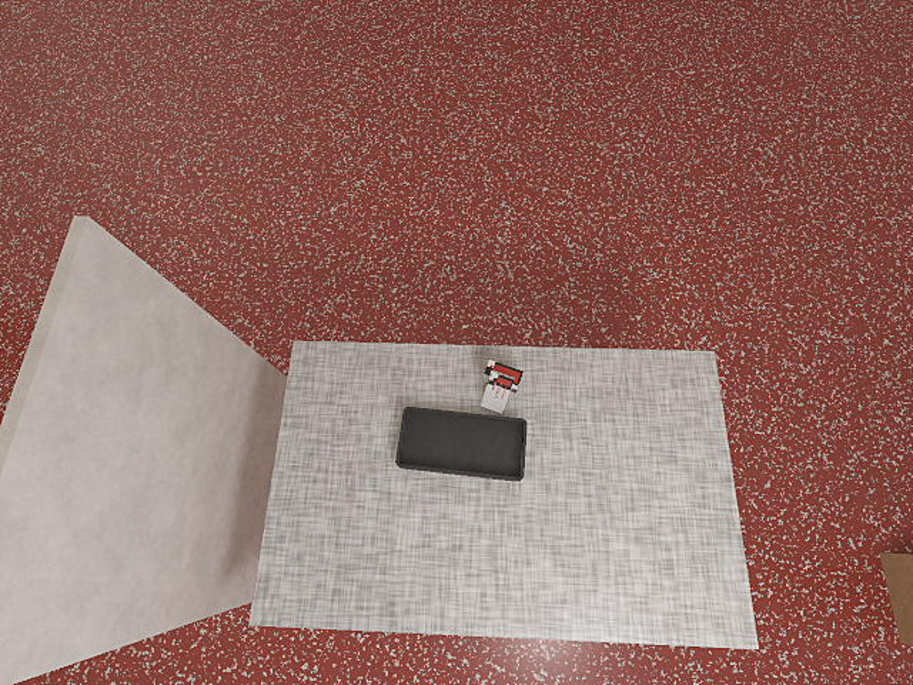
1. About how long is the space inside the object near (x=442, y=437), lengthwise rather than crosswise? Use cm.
23.7
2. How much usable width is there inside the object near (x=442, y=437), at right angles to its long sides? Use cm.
10.8
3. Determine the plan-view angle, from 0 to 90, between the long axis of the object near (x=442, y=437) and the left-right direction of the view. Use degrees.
6
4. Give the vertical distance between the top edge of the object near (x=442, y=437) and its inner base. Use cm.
2.3
